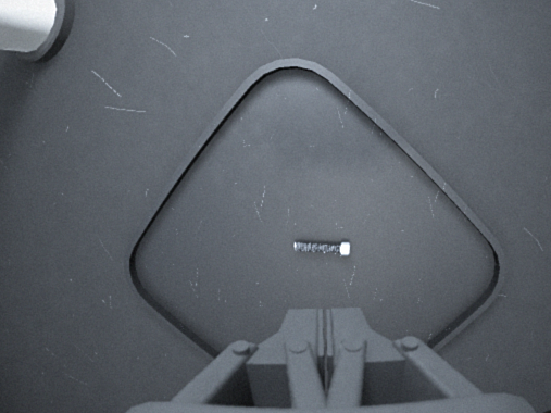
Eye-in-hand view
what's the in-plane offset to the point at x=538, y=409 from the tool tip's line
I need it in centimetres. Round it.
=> Right 28 cm and down 27 cm
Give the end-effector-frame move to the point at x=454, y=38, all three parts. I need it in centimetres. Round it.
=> Right 11 cm, up 13 cm and forward 20 cm
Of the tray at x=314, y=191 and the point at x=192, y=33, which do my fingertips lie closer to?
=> The tray
